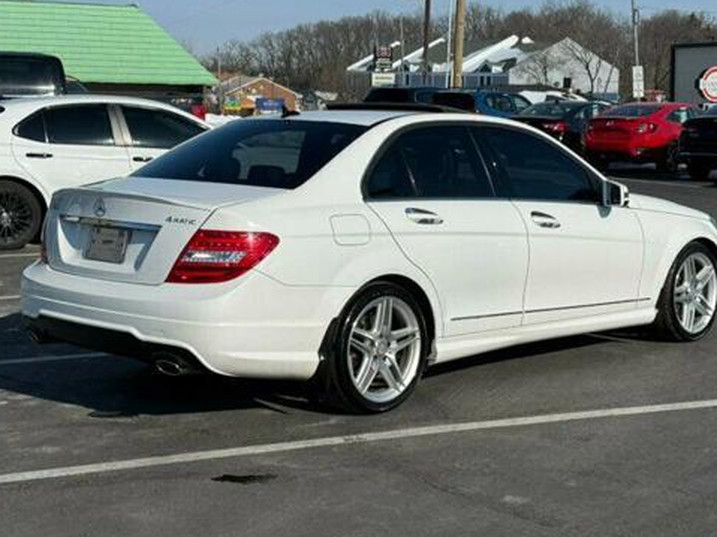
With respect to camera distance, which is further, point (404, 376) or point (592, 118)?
point (592, 118)

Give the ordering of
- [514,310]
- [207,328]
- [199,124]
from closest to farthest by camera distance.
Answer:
[207,328] → [514,310] → [199,124]

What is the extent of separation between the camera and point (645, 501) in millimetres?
5002

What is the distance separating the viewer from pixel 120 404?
6.39 m

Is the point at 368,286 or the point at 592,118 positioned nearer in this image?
the point at 368,286

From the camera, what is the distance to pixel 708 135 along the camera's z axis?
75.2ft

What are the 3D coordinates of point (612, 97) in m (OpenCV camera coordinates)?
(16.06, -10.77, 76.47)

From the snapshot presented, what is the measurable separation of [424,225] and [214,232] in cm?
123

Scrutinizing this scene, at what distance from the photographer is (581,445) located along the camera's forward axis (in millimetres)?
5807

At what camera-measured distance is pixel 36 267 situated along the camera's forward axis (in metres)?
6.48

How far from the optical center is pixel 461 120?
22.8 ft

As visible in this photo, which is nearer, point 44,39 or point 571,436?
point 571,436

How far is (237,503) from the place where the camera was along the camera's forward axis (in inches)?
193

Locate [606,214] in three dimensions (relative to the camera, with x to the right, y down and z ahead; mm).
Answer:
(1545, -335, 7545)

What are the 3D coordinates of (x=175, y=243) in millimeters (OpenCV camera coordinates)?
(-860, -120, 5732)

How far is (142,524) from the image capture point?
15.3 ft

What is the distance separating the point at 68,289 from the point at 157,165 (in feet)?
3.41

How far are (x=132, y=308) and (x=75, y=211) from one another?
2.73 ft

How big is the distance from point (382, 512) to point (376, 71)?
4413 cm

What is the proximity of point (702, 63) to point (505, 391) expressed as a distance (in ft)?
168

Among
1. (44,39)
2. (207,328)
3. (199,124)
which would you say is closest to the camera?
(207,328)

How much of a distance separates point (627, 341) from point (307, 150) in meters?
3.03

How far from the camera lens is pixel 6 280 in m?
10.3
